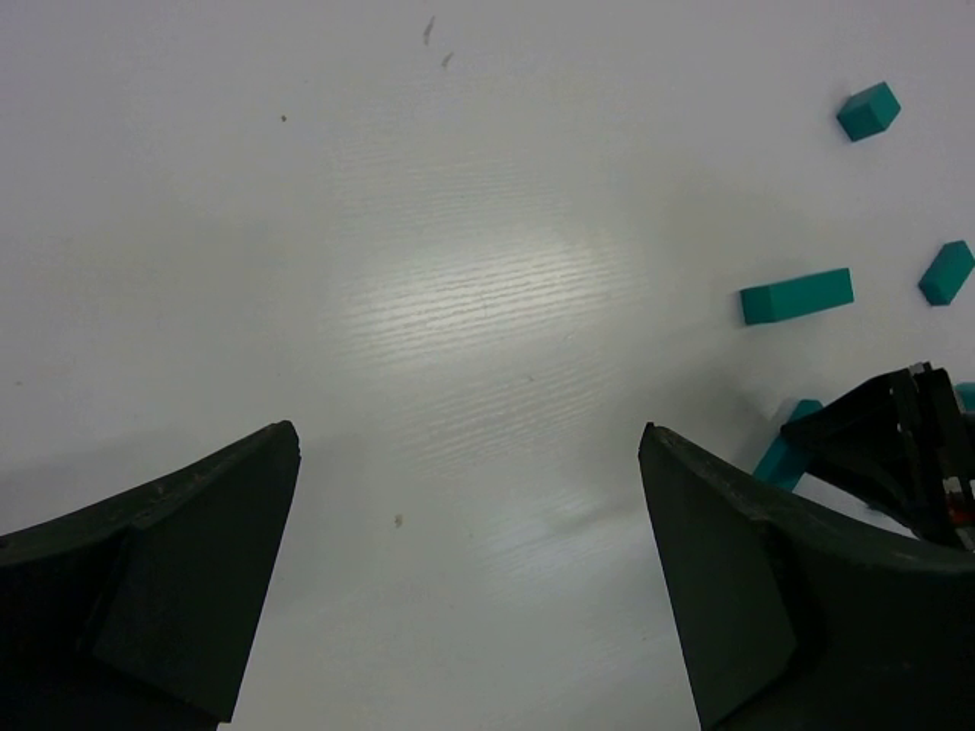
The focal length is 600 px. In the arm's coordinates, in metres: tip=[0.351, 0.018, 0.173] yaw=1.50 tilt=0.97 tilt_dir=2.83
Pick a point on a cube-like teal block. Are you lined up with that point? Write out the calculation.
Cube-like teal block: at (869, 113)
Where the gripper would land, going straight down: (371, 421)
Offset right in the image ≈ 0.343 m
Offset up in the image ≈ 0.211 m
Image right, in the arm's axes = (cos(yaw), sin(yaw)) = (cos(1.50), sin(1.50)) = (0.071, 0.997)
Image up, in the arm's axes = (-sin(yaw), cos(yaw)) = (-0.997, 0.071)
Move = offset right × image right + offset up × image up = 0.343 × (0.071, 0.997) + 0.211 × (-0.997, 0.071) = (-0.186, 0.357) m
New position = tip + move = (0.351, 0.018) + (-0.186, 0.357) = (0.165, 0.375) m
Distance to move = √((-0.186)² + 0.357²) = 0.403 m
Lined up (within 0.02 m)? 0.403 ≥ 0.02, so no
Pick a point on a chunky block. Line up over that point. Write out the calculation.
Chunky block: at (814, 293)
Where the gripper would land, going straight down: (371, 421)
Offset right in the image ≈ 0.287 m
Offset up in the image ≈ 0.080 m
Image right, in the arm's axes = (cos(yaw), sin(yaw)) = (cos(1.50), sin(1.50)) = (0.071, 0.997)
Image up, in the arm's axes = (-sin(yaw), cos(yaw)) = (-0.997, 0.071)
Move = offset right × image right + offset up × image up = 0.287 × (0.071, 0.997) + 0.080 × (-0.997, 0.071) = (-0.059, 0.292) m
New position = tip + move = (0.351, 0.018) + (-0.059, 0.292) = (0.292, 0.310) m
Distance to move = √((-0.059)² + 0.292²) = 0.298 m
Lined up before moving (within 0.02 m)? 0.298 ≥ 0.02, so no
